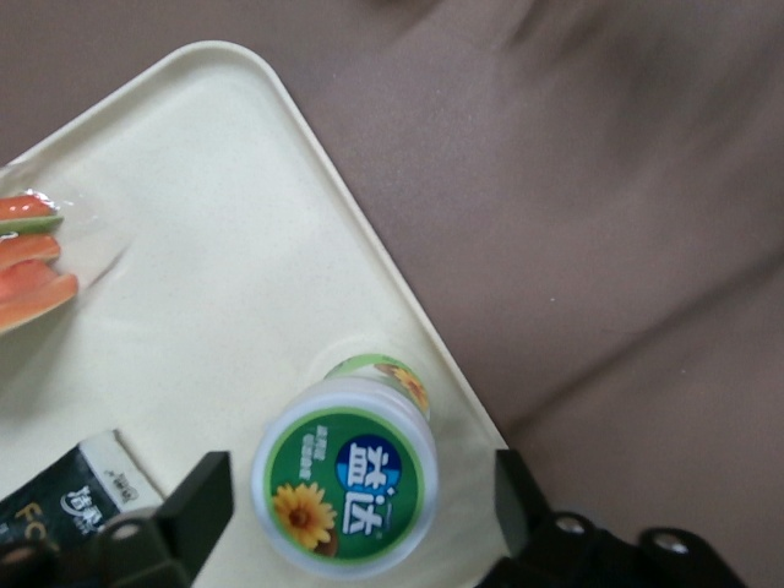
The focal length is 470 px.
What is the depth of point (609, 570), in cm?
9.1
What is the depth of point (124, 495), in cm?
20.1
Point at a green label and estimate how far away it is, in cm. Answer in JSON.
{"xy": [344, 474], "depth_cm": 13.2}
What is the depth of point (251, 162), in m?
0.21
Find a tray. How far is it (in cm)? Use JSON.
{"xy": [227, 257], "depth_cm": 21.6}
